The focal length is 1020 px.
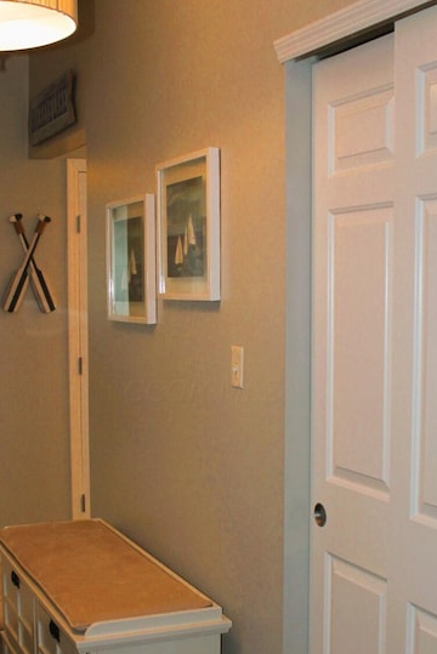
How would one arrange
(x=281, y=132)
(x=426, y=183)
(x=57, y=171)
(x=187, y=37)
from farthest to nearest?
(x=57, y=171) → (x=187, y=37) → (x=281, y=132) → (x=426, y=183)

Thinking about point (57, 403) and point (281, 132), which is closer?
point (281, 132)

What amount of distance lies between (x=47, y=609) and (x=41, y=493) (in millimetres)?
2277

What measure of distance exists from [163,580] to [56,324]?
94.9 inches

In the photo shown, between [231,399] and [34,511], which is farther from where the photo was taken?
[34,511]

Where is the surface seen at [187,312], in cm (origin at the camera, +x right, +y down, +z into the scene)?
(-10, -5, 334)

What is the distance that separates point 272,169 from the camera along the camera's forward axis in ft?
9.02

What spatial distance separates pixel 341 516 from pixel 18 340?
10.2ft

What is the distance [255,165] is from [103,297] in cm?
156

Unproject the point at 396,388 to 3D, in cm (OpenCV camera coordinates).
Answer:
(40, 14, 230)

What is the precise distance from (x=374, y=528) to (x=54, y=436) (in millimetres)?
3182

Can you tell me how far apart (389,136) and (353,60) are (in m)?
0.26

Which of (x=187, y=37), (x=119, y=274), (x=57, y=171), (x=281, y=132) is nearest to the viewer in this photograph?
(x=281, y=132)

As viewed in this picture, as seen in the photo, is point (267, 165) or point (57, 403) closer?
point (267, 165)

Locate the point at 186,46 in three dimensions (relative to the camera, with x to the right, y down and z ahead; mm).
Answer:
(-104, -895, 3325)

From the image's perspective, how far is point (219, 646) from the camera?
2.95m

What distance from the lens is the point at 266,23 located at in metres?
2.80

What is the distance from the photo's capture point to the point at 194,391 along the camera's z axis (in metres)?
3.30

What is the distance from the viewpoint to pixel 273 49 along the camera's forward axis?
275 centimetres

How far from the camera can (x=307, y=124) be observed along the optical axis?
107 inches

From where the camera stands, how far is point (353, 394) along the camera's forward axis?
253 cm

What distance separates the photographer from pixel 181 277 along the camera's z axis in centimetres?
332

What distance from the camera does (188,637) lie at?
2.92 metres
